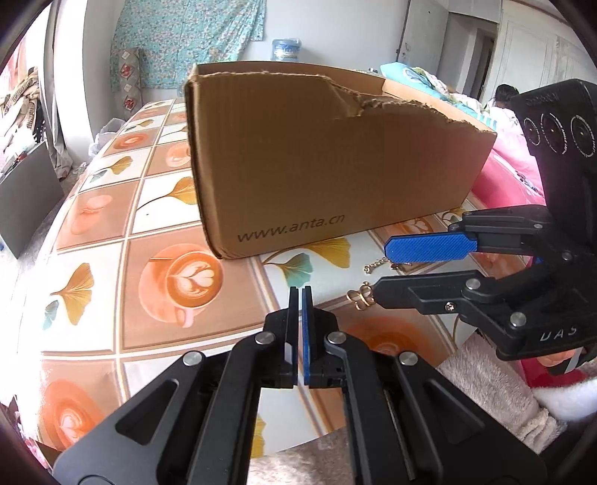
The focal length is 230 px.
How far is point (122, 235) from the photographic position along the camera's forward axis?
0.466 feet

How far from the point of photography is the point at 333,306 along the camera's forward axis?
0.126 meters

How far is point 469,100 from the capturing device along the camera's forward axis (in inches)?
27.68

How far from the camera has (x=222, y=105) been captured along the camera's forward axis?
0.229ft

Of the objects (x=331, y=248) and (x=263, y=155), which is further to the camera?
(x=331, y=248)

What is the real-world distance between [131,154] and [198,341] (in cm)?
29.1

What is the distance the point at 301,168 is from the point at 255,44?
86.10 inches

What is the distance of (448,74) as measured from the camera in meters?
2.119

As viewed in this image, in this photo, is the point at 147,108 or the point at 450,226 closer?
the point at 450,226

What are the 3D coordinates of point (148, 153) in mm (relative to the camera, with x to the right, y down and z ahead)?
(-205, -115, 246)

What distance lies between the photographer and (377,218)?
16.8cm

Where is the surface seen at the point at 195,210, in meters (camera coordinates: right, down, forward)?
(-0.084, -0.022, 0.170)

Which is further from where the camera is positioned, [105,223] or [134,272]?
[105,223]

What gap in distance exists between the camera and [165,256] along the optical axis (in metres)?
0.135

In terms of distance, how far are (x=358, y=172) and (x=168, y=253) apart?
0.132m

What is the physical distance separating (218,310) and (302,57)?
233.8cm

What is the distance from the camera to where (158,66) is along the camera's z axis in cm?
124.1
